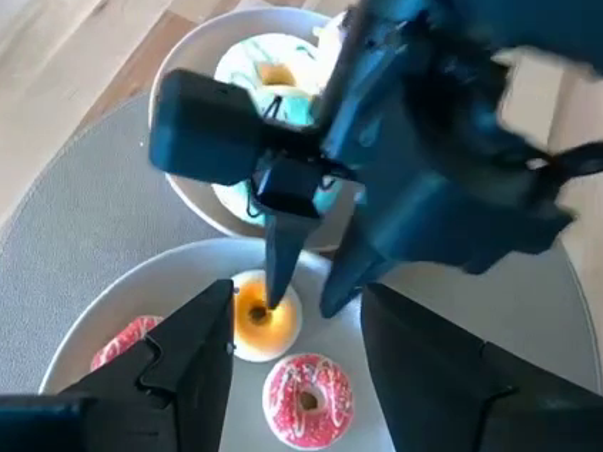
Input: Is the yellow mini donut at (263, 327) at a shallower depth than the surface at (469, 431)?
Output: No
